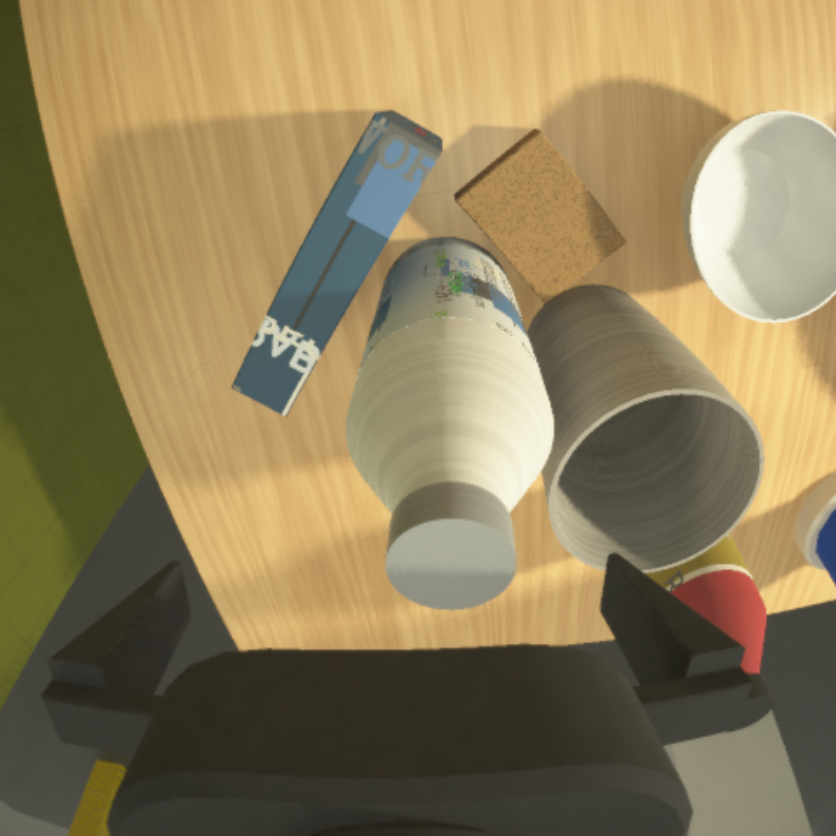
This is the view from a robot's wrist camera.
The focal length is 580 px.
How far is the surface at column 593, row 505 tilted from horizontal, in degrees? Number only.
88
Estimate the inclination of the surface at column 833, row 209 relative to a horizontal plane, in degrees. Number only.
64
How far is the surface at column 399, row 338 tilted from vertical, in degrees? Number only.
0
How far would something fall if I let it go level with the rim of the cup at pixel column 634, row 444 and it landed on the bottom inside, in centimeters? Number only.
12
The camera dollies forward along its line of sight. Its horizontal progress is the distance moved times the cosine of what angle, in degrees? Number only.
59
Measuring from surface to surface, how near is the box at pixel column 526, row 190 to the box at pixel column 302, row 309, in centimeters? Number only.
2
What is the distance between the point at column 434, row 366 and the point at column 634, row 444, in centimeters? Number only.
16
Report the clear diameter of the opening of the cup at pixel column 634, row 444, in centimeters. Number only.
8
